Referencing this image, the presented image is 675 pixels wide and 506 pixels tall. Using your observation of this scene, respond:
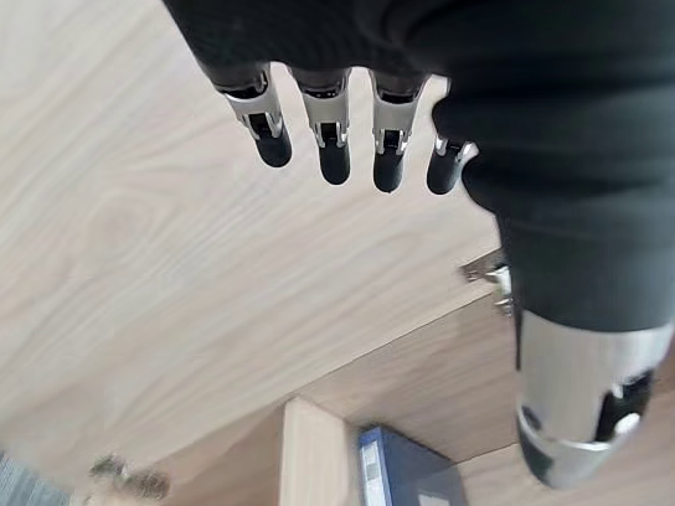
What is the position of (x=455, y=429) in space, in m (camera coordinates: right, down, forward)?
(0.158, 0.236, 0.500)

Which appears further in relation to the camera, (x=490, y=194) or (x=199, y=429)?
(x=199, y=429)

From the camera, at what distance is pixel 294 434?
0.403 meters

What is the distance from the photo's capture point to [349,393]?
0.434 m

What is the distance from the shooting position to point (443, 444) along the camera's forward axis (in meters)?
0.527

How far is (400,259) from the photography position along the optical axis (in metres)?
0.334

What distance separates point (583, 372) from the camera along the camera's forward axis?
0.205 feet

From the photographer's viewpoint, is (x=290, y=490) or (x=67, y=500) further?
(x=67, y=500)

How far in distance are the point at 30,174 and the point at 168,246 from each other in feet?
0.380

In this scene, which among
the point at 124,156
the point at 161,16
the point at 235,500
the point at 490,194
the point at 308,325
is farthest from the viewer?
the point at 235,500

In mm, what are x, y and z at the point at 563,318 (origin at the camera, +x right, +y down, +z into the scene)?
(36, 10, 60)

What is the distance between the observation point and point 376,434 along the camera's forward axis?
1.523ft

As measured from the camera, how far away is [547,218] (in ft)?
0.178

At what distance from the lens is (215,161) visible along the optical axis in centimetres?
31.4

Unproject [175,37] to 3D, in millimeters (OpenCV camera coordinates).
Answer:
(-107, -142, 278)

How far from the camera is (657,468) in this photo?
428 millimetres

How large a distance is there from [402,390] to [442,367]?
5.6cm

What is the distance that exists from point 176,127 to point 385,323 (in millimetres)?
238

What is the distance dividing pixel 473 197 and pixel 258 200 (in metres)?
0.274

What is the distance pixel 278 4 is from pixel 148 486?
651 mm

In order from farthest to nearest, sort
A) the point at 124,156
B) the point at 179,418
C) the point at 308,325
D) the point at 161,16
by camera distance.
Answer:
the point at 179,418 > the point at 308,325 > the point at 124,156 > the point at 161,16

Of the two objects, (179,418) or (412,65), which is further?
(179,418)

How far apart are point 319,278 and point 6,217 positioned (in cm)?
27.3
